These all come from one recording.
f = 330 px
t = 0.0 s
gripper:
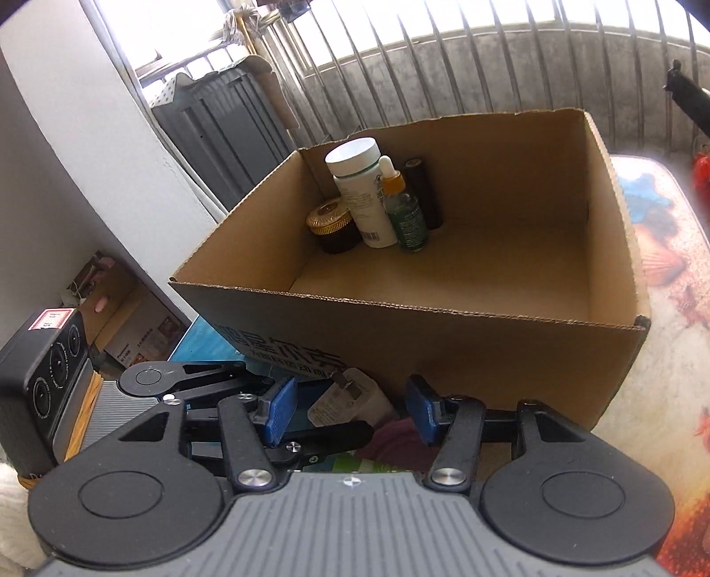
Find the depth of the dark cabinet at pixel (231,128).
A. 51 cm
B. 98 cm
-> B
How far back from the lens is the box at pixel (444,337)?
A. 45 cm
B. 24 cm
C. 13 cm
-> C
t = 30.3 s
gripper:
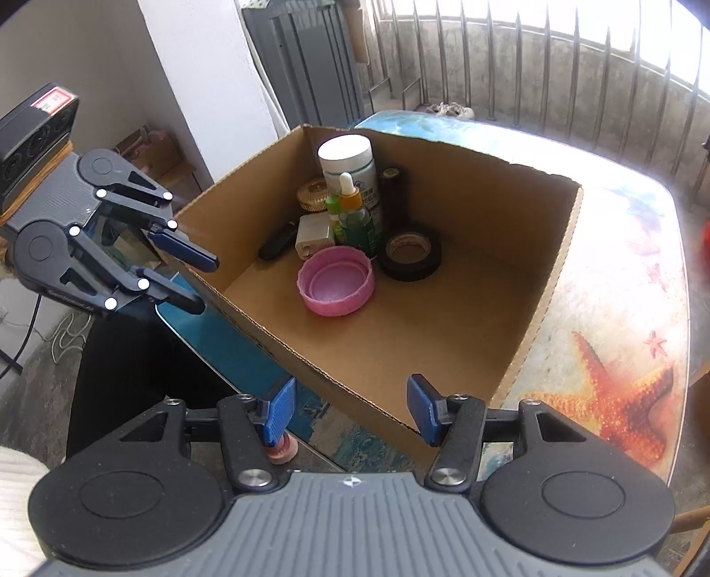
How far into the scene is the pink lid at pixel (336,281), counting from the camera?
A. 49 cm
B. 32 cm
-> B
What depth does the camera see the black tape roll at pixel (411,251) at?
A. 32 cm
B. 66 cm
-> A
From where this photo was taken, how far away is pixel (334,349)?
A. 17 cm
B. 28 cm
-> B
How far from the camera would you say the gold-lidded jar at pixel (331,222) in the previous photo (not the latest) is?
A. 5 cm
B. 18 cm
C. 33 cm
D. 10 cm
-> C
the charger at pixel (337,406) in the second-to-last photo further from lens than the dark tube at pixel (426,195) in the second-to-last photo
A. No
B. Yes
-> A
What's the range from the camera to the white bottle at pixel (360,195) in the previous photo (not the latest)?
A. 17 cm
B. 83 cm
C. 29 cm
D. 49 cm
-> C
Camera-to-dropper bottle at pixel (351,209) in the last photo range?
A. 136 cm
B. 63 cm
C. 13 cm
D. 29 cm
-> D
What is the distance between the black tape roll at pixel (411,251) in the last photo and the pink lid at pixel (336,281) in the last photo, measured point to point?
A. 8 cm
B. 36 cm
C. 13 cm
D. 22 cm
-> A
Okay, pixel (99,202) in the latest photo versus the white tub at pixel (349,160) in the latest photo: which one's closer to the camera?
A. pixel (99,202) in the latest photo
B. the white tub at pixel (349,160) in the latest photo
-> A
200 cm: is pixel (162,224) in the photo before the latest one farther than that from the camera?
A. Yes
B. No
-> B
